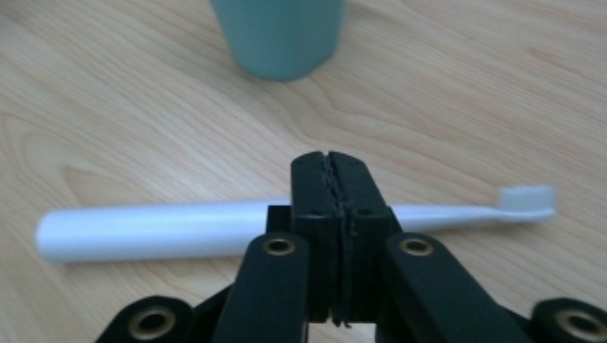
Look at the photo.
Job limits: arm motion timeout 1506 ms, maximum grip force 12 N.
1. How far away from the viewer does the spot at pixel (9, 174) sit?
About 0.21m.
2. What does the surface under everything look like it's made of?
It looks like light-coloured wood or a wood-grain laminate.
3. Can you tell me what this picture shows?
A black gripper is held over a white electric-style toothbrush lying on a light wood-grain surface, with the lower part of a teal cup-like container behind it.
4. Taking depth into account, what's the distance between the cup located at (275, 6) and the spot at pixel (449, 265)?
About 0.17m.
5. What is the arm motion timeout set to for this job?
The arm motion timeout is set to 1506 ms.
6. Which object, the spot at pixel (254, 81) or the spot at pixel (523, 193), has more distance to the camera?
The spot at pixel (254, 81).
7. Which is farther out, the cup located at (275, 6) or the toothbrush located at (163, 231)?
The cup.
